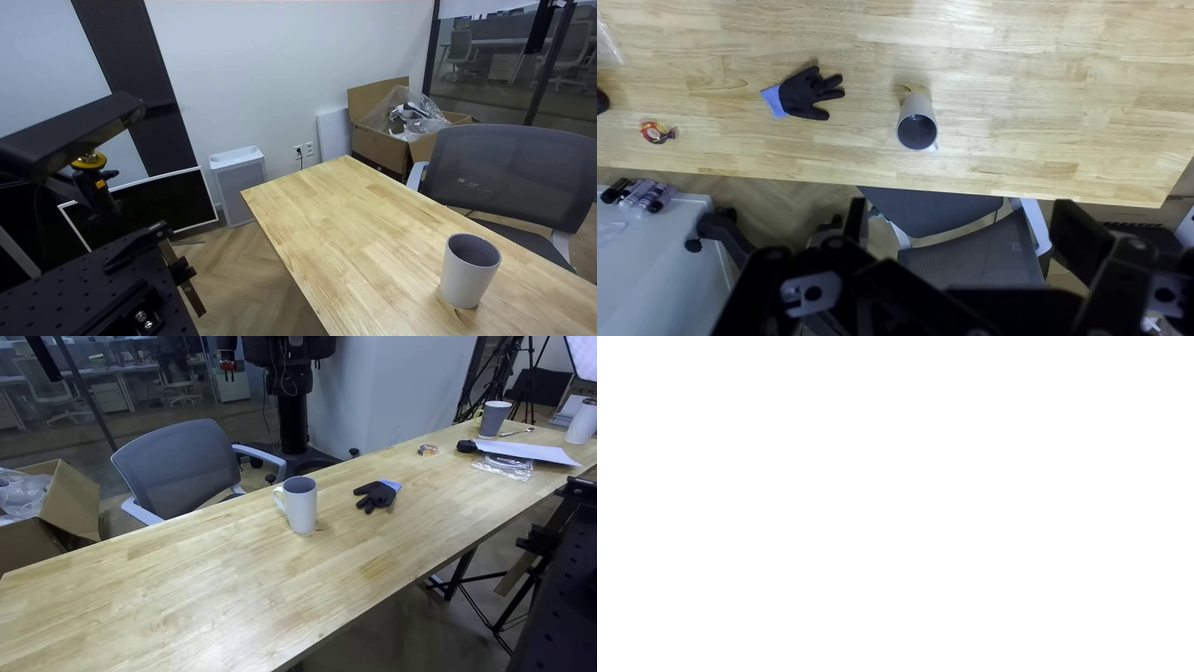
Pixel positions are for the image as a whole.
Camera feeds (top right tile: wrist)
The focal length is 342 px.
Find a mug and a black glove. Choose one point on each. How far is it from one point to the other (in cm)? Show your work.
Mug: pixel (919, 124), depth ≈ 78.6 cm
Black glove: pixel (807, 96), depth ≈ 76.9 cm
Gap across the image ≈ 25.9 cm
Depth gap = 78.6 - 76.9 = 1.7 cm
Total distance = √(gap across the image² + depth gap²) = √(25.9² + 1.7²) = 26.0 cm
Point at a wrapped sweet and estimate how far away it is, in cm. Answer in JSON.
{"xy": [657, 131], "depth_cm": 85.5}
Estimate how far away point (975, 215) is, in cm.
124.5
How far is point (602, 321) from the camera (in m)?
1.235
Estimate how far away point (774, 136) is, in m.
0.852
